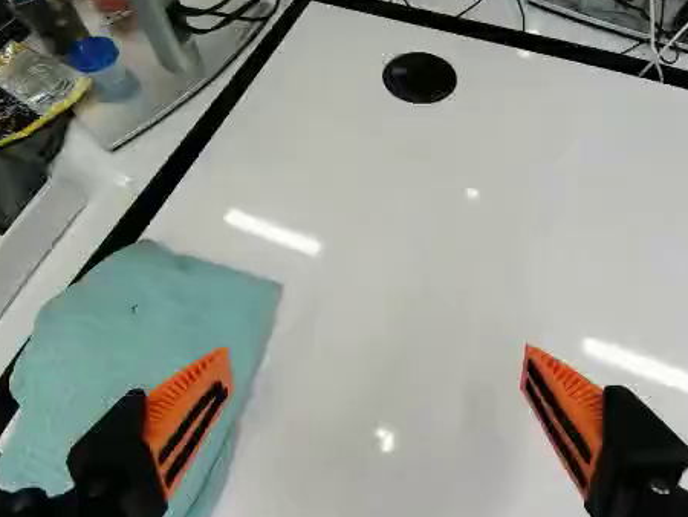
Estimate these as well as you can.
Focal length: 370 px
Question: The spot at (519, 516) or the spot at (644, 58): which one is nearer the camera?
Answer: The spot at (519, 516).

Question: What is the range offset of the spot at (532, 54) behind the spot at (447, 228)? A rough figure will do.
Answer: 11 centimetres.

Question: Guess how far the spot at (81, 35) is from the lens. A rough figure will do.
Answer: 54 centimetres.

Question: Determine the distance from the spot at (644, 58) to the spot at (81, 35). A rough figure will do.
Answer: 75 centimetres.

